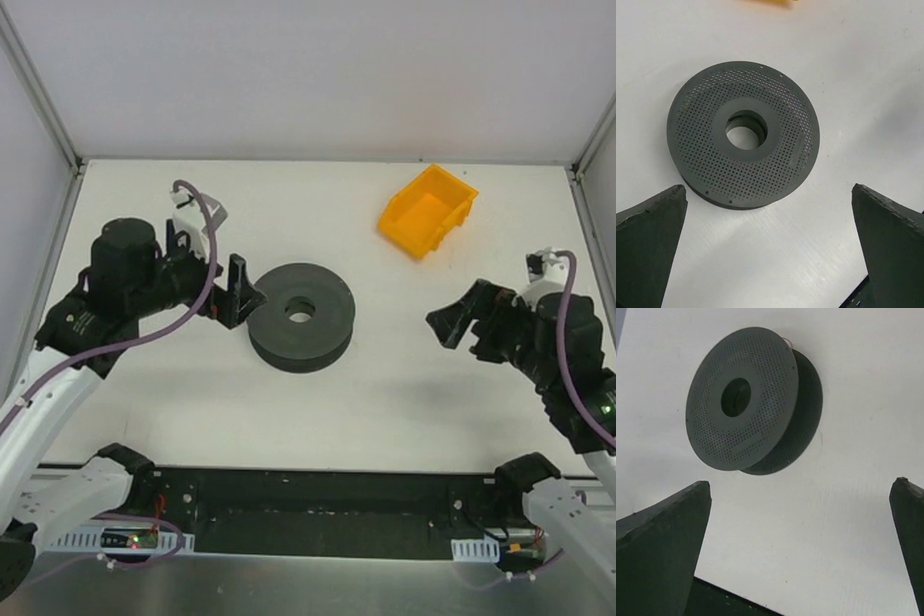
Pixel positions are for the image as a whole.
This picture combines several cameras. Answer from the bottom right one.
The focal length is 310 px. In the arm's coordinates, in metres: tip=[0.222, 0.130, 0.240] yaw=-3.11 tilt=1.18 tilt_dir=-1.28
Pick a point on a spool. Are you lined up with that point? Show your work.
Spool: pixel (714, 415)
Where the gripper would land if it went straight down: (911, 502)
Error right in the image ≈ -0.238 m
Error up in the image ≈ 0.123 m
Image right, in the arm's axes = (cos(yaw), sin(yaw)) = (cos(-3.11), sin(-3.11)) = (-1.000, -0.032)
Image up, in the arm's axes = (-sin(yaw), cos(yaw)) = (0.032, -1.000)
Move = error right × image right + error up × image up = -0.238 × (-1.000, -0.032) + 0.123 × (0.032, -1.000) = (0.242, -0.115) m
Goal = tip + move = (0.222, 0.130) + (0.242, -0.115) = (0.464, 0.015) m
Distance to move = √(0.242² + (-0.115)²) = 0.268 m
Lined up (within 0.02 m)? 0.268 ≥ 0.02, so no
